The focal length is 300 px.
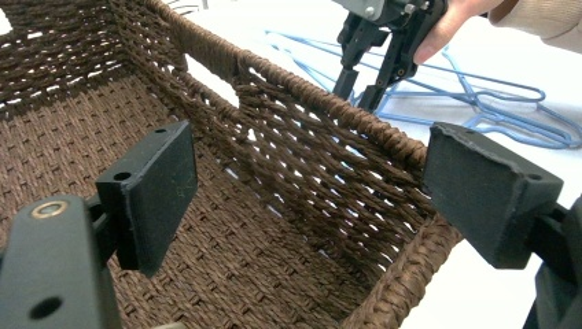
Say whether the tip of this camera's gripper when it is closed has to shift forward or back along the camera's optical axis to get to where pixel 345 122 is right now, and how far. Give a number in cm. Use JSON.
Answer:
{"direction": "forward", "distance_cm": 3.5}

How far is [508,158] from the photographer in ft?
0.236

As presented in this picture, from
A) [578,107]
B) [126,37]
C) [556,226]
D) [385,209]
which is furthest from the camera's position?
[578,107]

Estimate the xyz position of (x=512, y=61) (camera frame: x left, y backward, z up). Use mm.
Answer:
(-317, -423, 149)

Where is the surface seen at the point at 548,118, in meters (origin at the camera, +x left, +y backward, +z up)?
(-0.294, -0.338, 0.053)

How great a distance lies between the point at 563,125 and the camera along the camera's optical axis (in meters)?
0.330

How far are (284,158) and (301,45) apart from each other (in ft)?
0.952

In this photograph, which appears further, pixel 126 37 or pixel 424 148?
pixel 126 37

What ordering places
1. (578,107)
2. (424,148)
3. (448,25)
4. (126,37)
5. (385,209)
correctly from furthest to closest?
(578,107) → (126,37) → (448,25) → (385,209) → (424,148)

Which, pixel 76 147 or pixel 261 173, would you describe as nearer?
pixel 261 173

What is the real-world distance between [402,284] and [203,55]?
0.196 metres

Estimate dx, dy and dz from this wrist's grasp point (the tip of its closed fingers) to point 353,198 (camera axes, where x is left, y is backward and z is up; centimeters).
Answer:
(-2.9, -5.5, -2.3)

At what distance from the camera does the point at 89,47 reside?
321 mm

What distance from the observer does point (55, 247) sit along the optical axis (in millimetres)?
54

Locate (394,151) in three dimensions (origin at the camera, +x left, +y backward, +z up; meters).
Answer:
(-0.045, -0.128, 0.006)

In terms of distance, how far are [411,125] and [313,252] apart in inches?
7.35

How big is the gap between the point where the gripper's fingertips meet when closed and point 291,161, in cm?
8.1

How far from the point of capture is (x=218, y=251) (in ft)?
0.689

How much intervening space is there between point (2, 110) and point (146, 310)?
26.8 cm

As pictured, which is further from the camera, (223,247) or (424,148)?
(223,247)

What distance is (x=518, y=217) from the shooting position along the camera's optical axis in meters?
0.067

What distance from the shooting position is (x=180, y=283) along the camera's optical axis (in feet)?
0.633

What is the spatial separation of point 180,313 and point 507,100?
16.14 inches

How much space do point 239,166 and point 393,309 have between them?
194 millimetres

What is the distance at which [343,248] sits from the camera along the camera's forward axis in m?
0.196

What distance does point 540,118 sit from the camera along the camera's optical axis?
0.337m

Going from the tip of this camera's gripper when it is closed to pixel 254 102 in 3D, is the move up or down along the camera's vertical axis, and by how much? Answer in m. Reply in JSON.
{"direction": "up", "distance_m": 0.036}
